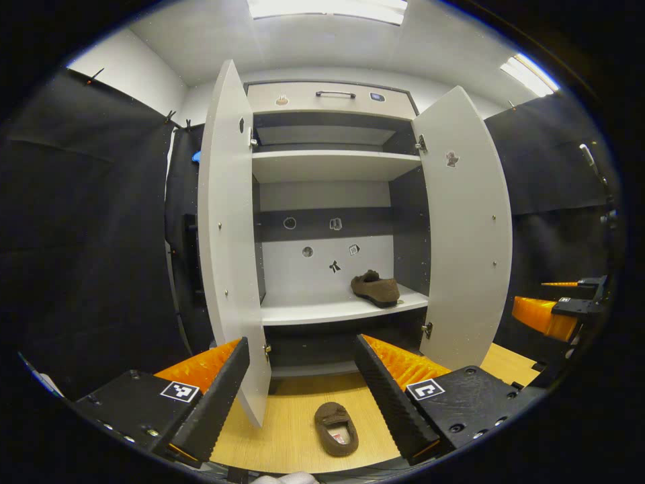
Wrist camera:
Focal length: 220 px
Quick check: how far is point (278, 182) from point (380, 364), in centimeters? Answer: About 80.0cm.
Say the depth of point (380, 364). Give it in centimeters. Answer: About 10.6cm.
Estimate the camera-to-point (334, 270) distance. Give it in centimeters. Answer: About 83.7cm.
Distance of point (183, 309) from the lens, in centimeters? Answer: About 104.8cm.
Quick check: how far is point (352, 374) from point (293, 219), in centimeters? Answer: About 69.4cm.
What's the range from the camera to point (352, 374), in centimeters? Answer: About 62.2cm.
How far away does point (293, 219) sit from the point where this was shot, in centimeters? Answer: About 80.9cm.
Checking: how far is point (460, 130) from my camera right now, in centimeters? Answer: About 34.3cm.
